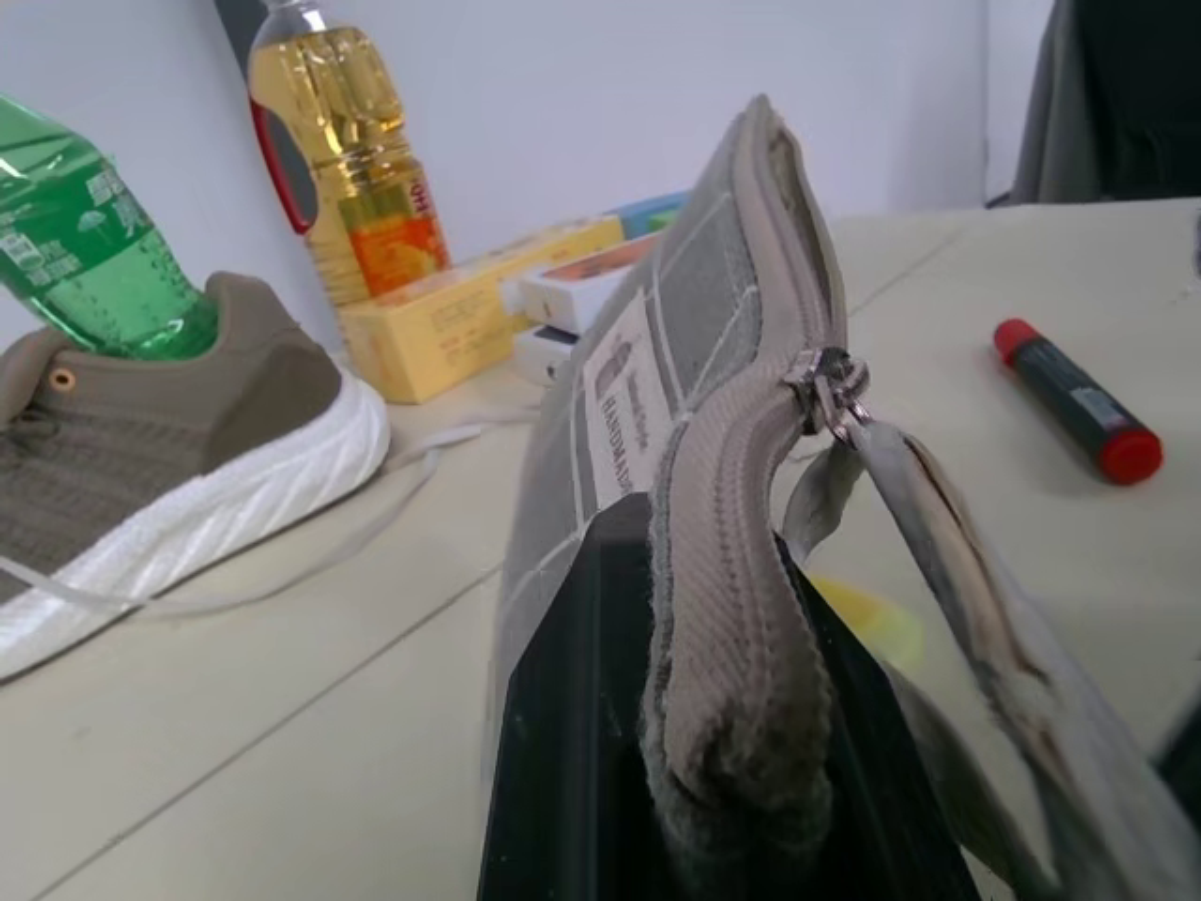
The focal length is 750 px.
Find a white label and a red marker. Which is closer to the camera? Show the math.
White label: at (627, 413), depth ≈ 13.9 cm
Red marker: at (1123, 449), depth ≈ 23.2 cm
Compare the depths: 13.9 < 23.2
Closer to the camera: white label
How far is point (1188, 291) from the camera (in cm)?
34.9
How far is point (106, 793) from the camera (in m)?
0.21
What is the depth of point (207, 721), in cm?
23.3
